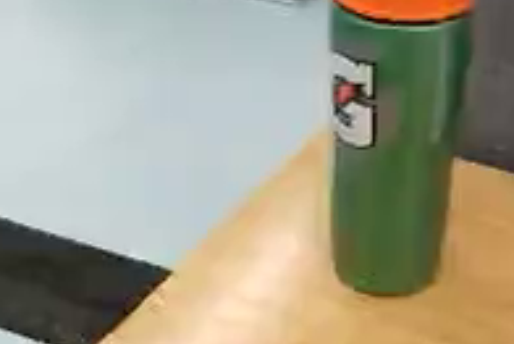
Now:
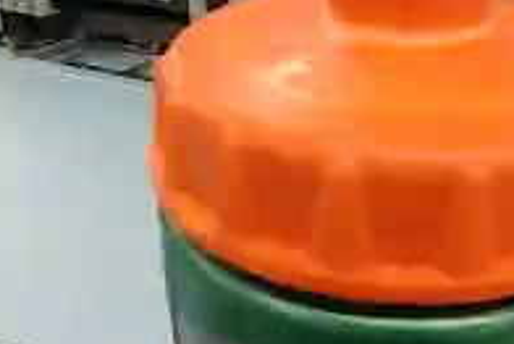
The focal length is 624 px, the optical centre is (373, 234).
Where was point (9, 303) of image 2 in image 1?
[57, 191]
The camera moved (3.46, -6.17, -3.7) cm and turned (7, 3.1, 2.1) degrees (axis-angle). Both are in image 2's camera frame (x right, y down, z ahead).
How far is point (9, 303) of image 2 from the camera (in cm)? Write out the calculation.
Match in image 1: (57, 191)
Lens distortion: small
Corrected for the turn = (57, 191) rotated by (-7, -3.1, -2.1) degrees = (13, 280)
Parallax in y = 280 - 303 = -23 px
Pixels from centre = 280 - 234 = 46 px
Depth = (focal length * move down - pixels from centre * move ahead) / parallax = (624 * (-6.17) - 46 * (-3.7)) / (-23) = (-3850.08 - (-170.2)) / (-23) = -3679.88 / (-23) = 160.0 cm
